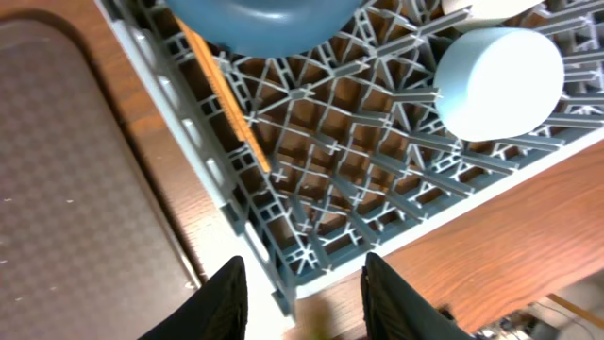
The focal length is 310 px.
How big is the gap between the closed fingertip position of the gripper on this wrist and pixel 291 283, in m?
0.27

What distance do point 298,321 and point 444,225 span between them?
233 mm

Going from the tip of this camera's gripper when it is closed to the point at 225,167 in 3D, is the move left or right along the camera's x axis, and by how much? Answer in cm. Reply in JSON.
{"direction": "left", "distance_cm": 7.3}

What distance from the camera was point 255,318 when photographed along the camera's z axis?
0.40 meters

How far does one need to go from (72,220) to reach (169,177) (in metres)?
0.12

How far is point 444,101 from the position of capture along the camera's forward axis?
309mm

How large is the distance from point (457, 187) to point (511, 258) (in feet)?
0.65

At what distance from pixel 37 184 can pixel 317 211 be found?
0.30 meters

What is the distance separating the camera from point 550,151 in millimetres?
380

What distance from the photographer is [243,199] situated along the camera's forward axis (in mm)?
331

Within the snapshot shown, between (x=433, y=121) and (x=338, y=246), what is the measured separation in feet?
0.62

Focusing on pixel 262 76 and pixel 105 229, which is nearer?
pixel 262 76

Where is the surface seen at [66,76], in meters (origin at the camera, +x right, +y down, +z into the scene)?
(-0.233, -0.093, 0.303)

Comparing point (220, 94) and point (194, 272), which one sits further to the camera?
point (194, 272)

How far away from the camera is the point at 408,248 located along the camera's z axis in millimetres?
409

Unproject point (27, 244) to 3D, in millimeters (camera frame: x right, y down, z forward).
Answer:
(-296, 82, 330)

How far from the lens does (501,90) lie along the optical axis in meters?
0.28

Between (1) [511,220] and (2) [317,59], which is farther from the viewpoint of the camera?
(1) [511,220]

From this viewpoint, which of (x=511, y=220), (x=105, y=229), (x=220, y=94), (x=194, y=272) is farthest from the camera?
(x=511, y=220)

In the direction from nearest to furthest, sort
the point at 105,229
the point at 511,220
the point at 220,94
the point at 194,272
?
the point at 220,94 → the point at 105,229 → the point at 194,272 → the point at 511,220

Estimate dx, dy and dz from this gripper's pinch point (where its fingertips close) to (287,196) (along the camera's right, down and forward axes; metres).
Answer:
(-0.013, -0.003, 0.256)

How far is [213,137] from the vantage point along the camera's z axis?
1.042 ft

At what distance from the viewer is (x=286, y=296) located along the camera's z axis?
30.9 cm

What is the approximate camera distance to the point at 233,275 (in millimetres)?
85

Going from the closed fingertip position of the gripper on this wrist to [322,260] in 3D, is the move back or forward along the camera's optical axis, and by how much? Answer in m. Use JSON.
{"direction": "forward", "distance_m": 0.236}

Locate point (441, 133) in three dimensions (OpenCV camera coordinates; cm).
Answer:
(17.0, -4.2, 36.5)

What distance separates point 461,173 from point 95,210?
43.9cm
